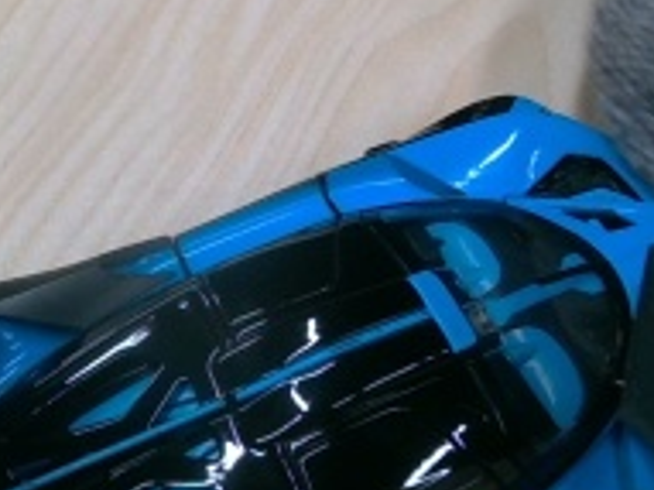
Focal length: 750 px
Could you work out the distance between pixel (535, 358) and the blue toy car at (350, 388)? [centimetres] Reply in plain English. Answer: Measured in 3D, the distance from pixel (535, 358) to the blue toy car at (350, 388) is 3.0 cm.
Distance from camera: which is greater, pixel (70, 87) or pixel (535, 358)? Reply in plain English. Answer: Of pixel (70, 87) and pixel (535, 358), the more remote from the camera is pixel (70, 87).
The blue toy car at (350, 388) vs pixel (631, 166), which is nearer the lens? Reply in plain English. Answer: Of the two, the blue toy car at (350, 388) and pixel (631, 166), the one nearest the camera is the blue toy car at (350, 388).
Which of pixel (56, 457) and pixel (607, 296) is at the greater distance from the camera? Reply in plain English. Answer: Depth comparison of pixel (56, 457) and pixel (607, 296): the farther is pixel (607, 296).
Pixel (70, 107) vs pixel (169, 289), which is nearer the lens? Reply in plain English. Answer: Of pixel (70, 107) and pixel (169, 289), the one in front from the camera's view is pixel (169, 289).
Estimate the real-world distance between pixel (631, 166) and pixel (70, 107). [centimetres] Reply in plain English. Answer: As the crow flies, pixel (631, 166) to pixel (70, 107) is 10.6 cm.
Please estimate how far pixel (56, 457) lies from pixel (70, 87). [centimetres] Reply in plain English. Answer: A string stretched from pixel (56, 457) to pixel (70, 87) would measure 9.1 cm.
Q: distance between pixel (607, 296) and pixel (169, 289)? [centimetres] Reply in plain English. Answer: The distance from pixel (607, 296) to pixel (169, 289) is 6.3 cm.
